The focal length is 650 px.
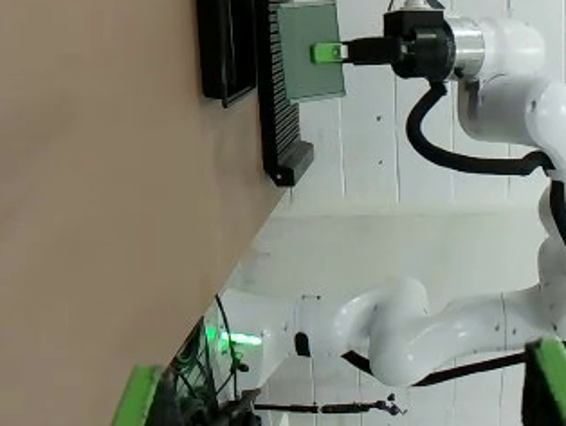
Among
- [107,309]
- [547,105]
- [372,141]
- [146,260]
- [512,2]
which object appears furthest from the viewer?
[372,141]

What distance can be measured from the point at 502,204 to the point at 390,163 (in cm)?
40.8

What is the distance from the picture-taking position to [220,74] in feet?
2.327

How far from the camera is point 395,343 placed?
1.096 m

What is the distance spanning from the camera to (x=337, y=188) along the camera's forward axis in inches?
87.88

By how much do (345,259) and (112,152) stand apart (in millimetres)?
1803

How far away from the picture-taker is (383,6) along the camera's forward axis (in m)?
1.998

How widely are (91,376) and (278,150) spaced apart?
58.1cm

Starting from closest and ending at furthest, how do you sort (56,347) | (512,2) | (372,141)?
(56,347) < (512,2) < (372,141)

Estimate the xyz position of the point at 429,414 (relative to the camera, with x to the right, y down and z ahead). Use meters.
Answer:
(0.562, 0.802, 2.452)

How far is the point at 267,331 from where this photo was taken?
3.824ft

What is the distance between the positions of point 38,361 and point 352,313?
81.1 cm

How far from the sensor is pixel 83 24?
18.34 inches

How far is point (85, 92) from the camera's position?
18.70 inches

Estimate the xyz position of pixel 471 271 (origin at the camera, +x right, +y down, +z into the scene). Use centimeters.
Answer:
(64.4, 20.8, 217.7)

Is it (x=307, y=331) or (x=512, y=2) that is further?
(x=512, y=2)

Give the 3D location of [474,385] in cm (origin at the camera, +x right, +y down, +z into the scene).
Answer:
(72.2, 67.3, 237.6)

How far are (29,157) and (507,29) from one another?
65.1 centimetres

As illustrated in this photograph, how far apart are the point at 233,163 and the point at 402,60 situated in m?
0.255

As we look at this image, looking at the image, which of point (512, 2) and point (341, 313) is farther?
point (512, 2)

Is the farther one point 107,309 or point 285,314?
point 285,314

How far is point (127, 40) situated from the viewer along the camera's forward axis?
539mm

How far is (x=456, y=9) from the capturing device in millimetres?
1945
